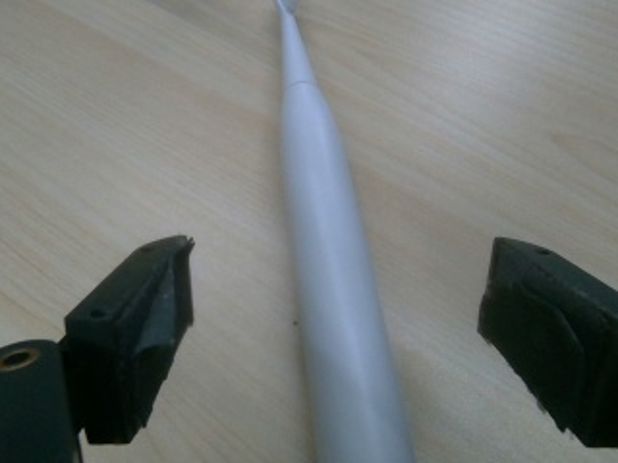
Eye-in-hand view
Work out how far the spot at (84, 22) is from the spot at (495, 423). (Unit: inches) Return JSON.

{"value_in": 10.1}

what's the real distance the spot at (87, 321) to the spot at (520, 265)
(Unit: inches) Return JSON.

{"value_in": 3.1}

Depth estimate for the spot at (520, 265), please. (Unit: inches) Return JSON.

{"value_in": 3.3}

